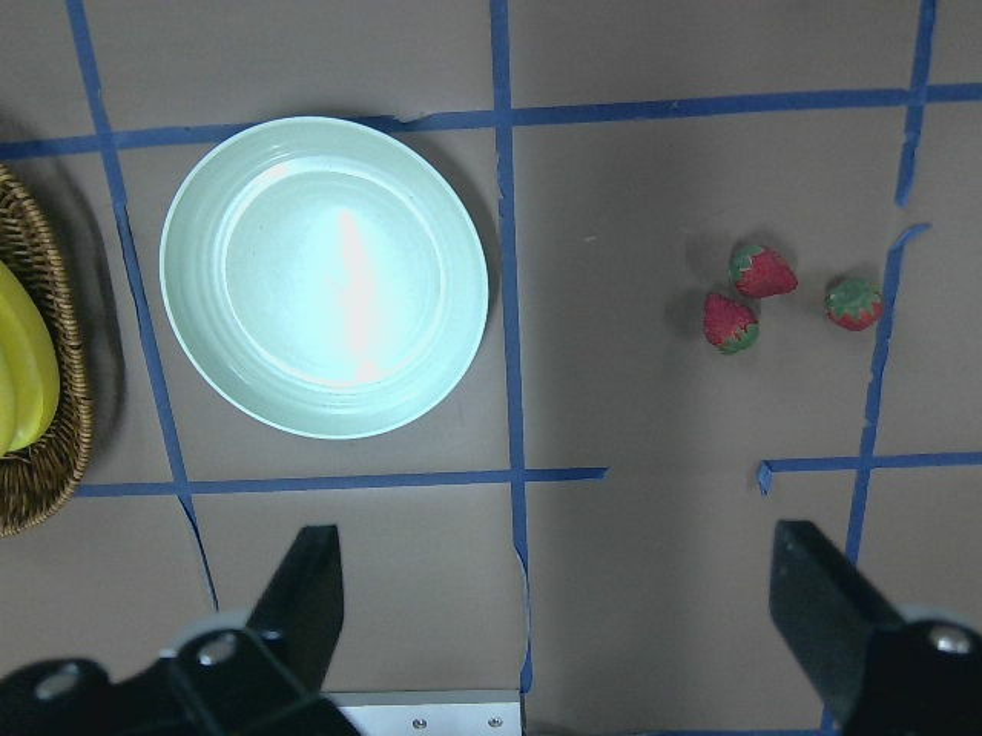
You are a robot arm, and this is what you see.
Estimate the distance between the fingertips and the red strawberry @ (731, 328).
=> 306mm
